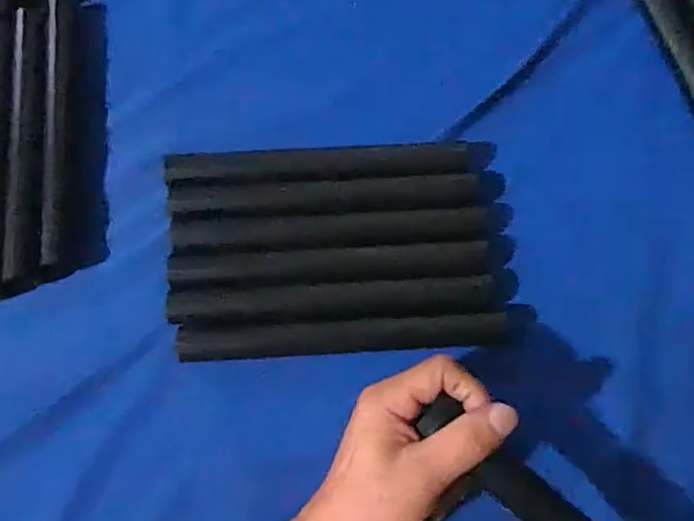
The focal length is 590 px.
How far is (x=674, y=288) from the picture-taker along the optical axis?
42.6cm

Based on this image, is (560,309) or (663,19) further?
(663,19)

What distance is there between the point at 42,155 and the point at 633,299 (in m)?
0.448

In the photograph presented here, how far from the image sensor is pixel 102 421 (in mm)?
398

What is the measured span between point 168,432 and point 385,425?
0.164 m

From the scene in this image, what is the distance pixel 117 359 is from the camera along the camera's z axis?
0.404 m

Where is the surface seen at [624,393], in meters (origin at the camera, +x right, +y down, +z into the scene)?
(0.191, 0.091, 0.403)

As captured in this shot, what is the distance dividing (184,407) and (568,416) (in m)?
0.261

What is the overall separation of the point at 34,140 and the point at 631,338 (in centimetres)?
46.0

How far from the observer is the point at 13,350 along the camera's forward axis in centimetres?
40.8

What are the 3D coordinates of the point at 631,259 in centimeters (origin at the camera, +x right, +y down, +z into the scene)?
(21.4, 0.0, 43.9)

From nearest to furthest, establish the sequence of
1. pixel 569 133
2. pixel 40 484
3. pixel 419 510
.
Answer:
pixel 419 510, pixel 40 484, pixel 569 133

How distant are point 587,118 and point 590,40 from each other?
6.8 centimetres

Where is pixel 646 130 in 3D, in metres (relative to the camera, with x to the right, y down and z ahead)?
(0.234, -0.100, 0.458)

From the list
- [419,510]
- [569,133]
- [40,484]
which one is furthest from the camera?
[569,133]

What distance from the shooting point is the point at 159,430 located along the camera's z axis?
401 millimetres

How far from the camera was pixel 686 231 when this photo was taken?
1.435ft

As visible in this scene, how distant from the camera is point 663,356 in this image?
0.407 meters

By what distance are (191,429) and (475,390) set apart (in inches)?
7.70

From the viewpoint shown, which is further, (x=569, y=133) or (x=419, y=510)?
(x=569, y=133)

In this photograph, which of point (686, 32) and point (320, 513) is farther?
point (686, 32)

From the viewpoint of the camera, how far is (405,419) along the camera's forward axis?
0.325 metres

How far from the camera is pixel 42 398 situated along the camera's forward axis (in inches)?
15.63
